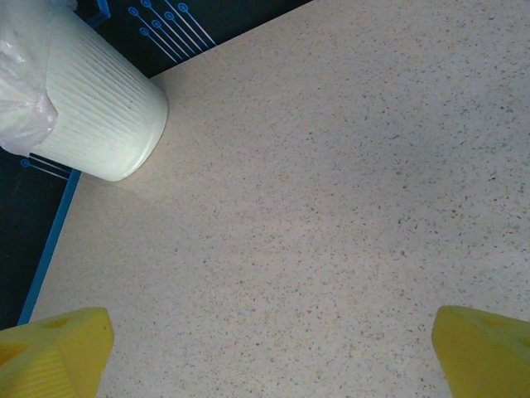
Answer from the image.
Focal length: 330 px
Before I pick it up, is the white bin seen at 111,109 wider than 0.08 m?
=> Yes.
